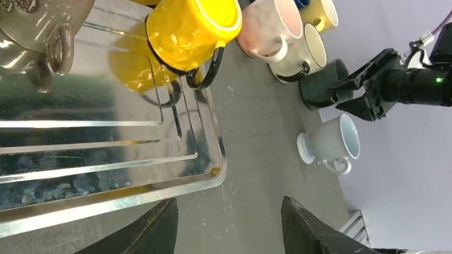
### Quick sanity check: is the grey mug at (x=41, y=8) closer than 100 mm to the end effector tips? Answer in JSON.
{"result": false}

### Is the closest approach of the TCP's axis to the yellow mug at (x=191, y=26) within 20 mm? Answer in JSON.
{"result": false}

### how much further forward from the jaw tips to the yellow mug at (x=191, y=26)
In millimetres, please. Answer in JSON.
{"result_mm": 249}

